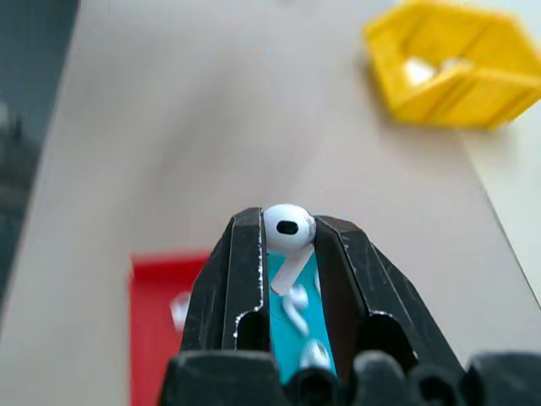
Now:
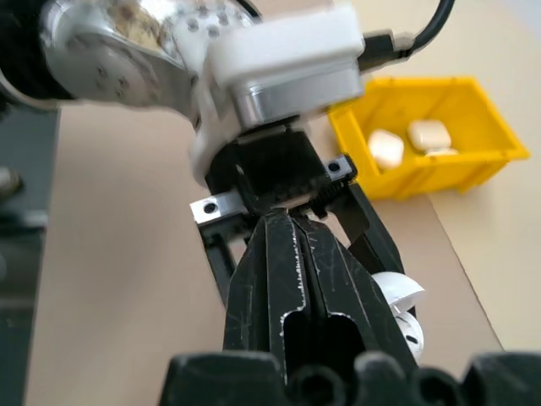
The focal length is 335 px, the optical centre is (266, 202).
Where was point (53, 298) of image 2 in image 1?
[48, 137]
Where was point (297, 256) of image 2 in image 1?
on the gripper
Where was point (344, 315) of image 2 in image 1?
on the gripper
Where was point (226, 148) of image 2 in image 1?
out of view
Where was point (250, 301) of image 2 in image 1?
on the gripper
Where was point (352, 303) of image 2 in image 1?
on the gripper
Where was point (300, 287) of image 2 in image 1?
on the gripper
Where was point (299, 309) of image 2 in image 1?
on the gripper
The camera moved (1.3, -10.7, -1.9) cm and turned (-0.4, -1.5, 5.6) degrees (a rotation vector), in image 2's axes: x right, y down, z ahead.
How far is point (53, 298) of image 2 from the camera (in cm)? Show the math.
Same point in image 1: (48, 137)
Lens distortion: small
Without the rotation = (48, 137) rotated by (0.4, 1.5, -5.6) degrees = (55, 157)
Parallax in y = 157 − 298 = -141 px
Pixels from centre = 157 − 202 = -45 px
Depth = (focal length × move down − pixels from centre × move ahead) ÷ parallax = (335 × (-10.7) − (-45) × (-1.9)) ÷ (-141) = (-3584.5 − 85.5) ÷ (-141) = -3670 ÷ (-141) = 26.0 cm
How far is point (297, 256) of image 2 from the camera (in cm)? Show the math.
Same point in image 1: it moves with the camera, so can't triangulate
Depth ≈ 6.8 cm
